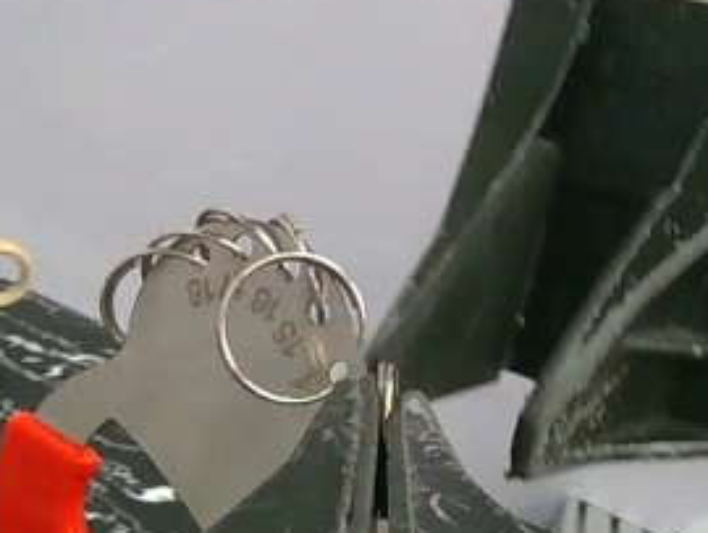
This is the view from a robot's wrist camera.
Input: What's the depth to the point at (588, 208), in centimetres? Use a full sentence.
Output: The z-distance from the camera to the point at (588, 208) is 25.3 centimetres.
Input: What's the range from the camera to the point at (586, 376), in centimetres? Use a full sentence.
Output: Seen from the camera, the point at (586, 376) lies at a depth of 18.9 centimetres.
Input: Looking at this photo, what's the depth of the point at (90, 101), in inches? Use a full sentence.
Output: The depth of the point at (90, 101) is 34.6 inches.
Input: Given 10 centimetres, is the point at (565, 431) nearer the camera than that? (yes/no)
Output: No.
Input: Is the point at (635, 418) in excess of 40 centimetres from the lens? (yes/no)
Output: No.
